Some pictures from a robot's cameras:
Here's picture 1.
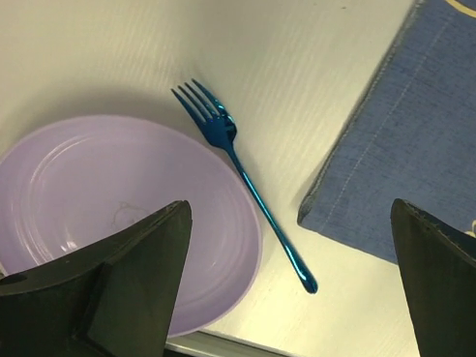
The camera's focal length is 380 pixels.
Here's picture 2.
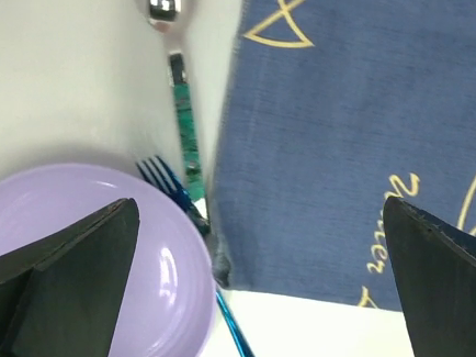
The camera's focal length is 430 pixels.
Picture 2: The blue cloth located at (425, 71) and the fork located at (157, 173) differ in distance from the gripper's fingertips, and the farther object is the blue cloth.
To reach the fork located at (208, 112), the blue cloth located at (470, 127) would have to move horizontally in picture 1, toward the left.
